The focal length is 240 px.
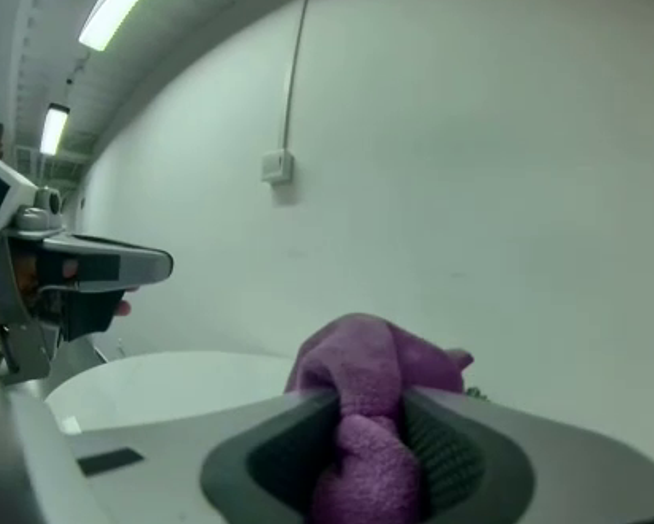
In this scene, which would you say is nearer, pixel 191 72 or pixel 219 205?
pixel 219 205

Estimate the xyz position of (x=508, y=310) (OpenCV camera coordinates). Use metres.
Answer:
(0.395, 0.109, 0.427)

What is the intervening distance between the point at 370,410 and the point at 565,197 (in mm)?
605

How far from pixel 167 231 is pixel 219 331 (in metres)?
0.597

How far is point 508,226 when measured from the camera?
1.405 feet

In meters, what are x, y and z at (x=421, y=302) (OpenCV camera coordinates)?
(0.220, 0.097, 0.530)

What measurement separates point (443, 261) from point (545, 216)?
10.07 inches

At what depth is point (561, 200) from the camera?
364mm

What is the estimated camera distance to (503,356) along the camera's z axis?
1.404ft

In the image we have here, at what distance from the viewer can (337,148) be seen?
2.107 feet

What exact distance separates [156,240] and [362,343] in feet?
4.700

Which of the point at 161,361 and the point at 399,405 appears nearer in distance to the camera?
the point at 399,405

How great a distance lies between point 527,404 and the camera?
0.389 metres

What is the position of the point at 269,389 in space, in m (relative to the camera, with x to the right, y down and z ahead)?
(-0.146, 0.300, 0.537)

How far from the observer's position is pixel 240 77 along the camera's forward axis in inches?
34.51

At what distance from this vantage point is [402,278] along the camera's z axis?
55.4cm

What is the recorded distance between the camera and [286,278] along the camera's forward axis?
0.730 meters

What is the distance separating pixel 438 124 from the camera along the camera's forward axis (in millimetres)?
501

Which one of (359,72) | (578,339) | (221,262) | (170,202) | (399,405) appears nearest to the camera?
(399,405)

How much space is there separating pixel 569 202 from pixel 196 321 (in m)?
1.319

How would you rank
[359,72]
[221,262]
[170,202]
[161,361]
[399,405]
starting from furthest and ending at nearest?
[170,202] > [221,262] > [161,361] > [359,72] > [399,405]

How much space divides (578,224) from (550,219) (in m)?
0.070

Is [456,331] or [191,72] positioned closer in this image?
[456,331]
